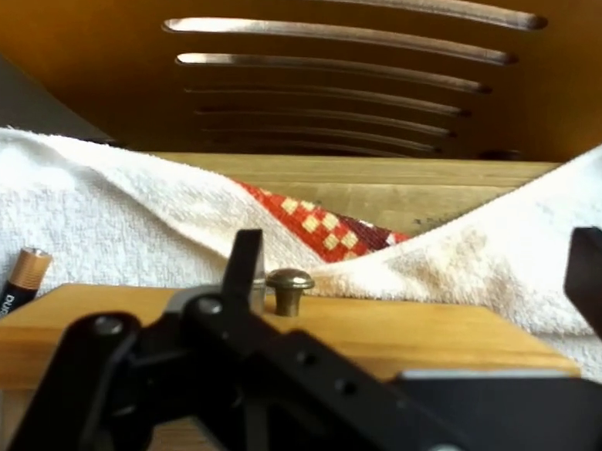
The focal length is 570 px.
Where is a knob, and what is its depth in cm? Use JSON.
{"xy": [290, 280], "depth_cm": 23.2}
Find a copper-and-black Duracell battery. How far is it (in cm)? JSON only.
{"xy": [33, 260], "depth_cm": 26.0}
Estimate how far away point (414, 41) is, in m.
0.355
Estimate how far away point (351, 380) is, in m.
0.087
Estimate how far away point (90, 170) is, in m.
0.274
